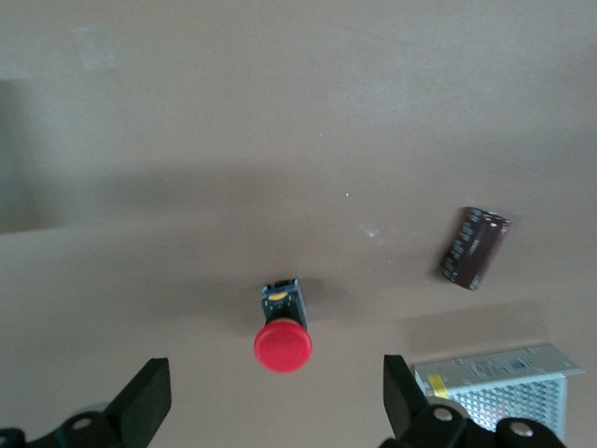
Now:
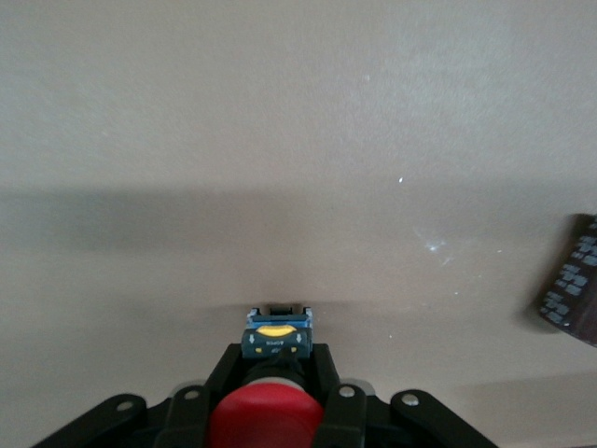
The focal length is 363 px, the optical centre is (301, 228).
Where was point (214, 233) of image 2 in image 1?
[235, 234]
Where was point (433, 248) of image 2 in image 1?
[371, 235]
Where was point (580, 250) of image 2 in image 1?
[463, 231]
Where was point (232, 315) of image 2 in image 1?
[250, 282]
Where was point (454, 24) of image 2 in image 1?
[373, 98]
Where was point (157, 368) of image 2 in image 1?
[206, 316]
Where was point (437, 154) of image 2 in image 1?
[369, 177]
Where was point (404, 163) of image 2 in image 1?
[349, 184]
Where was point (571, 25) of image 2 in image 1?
[447, 93]
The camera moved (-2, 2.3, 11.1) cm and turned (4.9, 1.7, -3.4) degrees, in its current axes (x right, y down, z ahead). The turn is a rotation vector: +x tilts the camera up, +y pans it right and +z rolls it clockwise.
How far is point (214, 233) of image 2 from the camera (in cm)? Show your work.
Same point in image 1: (235, 234)
Lens distortion: small
Corrected for the turn = (235, 234) rotated by (-4.9, -1.7, 3.4) degrees = (222, 261)
Shift in y = 261 - 233 = 28 px
Pixels from centre = 261 - 228 = 33 px
Depth = (focal length × move down - pixels from centre × move ahead) / shift = (363 × 2.3 - 33 × 11.1) / 28 = (834.9 - 366.3) / 28 = 468.6 / 28 = 16.7 cm
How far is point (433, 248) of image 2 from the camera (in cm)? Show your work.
Same point in image 1: (371, 235)
Lens distortion: small
Corrected for the turn = (371, 235) rotated by (-4.9, -1.7, 3.4) degrees = (359, 270)
Shift in x = 359 - 433 = -74 px
Pixels from centre = 359 - 301 = 58 px
Depth = (focal length × move right - pixels from centre × move ahead) / shift = (363 × (-2) - 58 × 11.1) / (-74) = (-726 - 643.8) / (-74) = -1369.8 / (-74) = 18.5 cm
